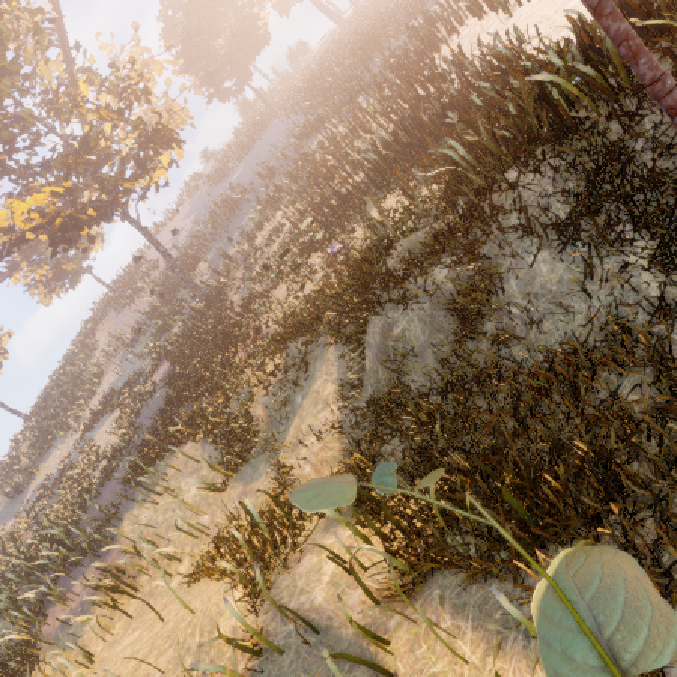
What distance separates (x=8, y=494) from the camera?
33547 mm

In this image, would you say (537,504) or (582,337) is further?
(582,337)

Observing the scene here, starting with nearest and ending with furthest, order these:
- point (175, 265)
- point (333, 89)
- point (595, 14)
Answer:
point (595, 14)
point (175, 265)
point (333, 89)

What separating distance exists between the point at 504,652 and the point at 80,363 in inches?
1817

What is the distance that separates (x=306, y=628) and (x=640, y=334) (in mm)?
5087

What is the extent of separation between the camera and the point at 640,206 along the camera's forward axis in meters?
5.62

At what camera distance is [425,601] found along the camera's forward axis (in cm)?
479

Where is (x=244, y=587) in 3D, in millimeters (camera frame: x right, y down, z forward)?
(-1372, 3636, 6853)

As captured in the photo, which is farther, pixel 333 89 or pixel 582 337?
pixel 333 89

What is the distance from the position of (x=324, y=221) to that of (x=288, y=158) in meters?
14.0

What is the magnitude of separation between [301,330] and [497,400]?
6659mm

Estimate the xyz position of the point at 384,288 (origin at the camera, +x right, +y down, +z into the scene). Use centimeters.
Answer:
(82, -89, 867)

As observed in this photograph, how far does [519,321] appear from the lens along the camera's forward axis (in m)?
6.30

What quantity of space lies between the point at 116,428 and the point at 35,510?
248 inches

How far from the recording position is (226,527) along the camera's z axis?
10330 mm

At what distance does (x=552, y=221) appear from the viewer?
6374 millimetres

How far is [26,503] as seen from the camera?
30680mm

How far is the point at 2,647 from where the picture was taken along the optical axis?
47.8ft

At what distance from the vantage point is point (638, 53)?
4.19 meters

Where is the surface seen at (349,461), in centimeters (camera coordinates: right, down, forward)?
(18, 200, 773)

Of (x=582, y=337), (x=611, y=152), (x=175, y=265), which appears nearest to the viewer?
(x=582, y=337)

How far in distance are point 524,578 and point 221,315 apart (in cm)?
1852

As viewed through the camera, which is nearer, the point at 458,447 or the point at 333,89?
the point at 458,447
